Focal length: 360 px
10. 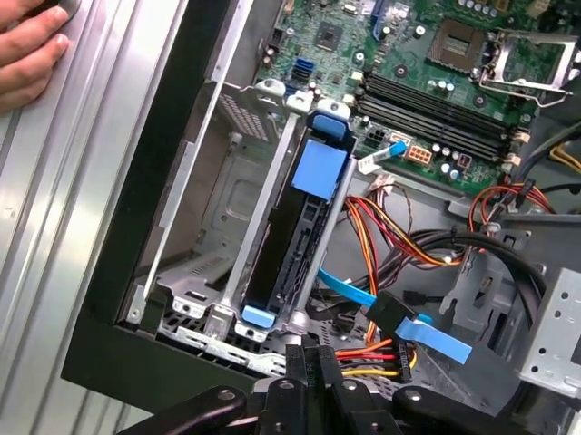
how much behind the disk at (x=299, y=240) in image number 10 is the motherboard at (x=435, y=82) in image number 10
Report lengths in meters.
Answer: 0.131
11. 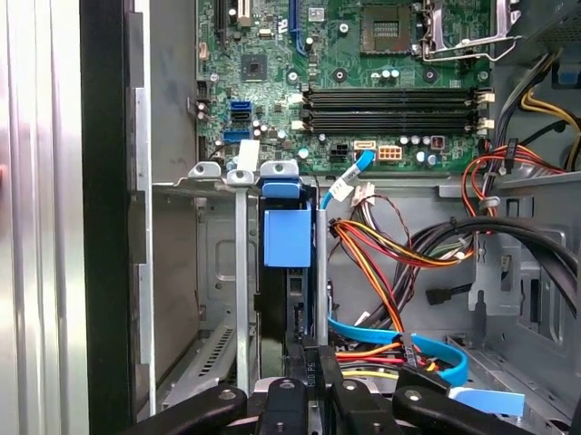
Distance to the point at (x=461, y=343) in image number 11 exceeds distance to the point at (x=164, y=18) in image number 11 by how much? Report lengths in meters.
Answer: 0.074
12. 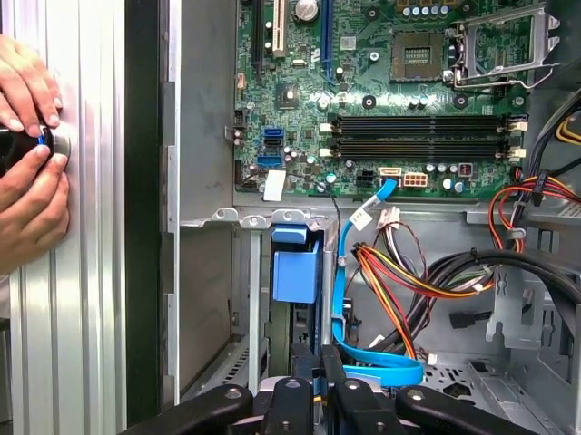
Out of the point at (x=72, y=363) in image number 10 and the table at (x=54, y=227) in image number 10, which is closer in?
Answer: point at (x=72, y=363) in image number 10
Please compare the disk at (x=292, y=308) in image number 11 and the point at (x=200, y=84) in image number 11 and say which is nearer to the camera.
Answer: disk at (x=292, y=308) in image number 11
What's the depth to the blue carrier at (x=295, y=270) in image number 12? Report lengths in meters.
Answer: 0.187
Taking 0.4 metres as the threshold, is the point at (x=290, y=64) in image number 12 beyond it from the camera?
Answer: No
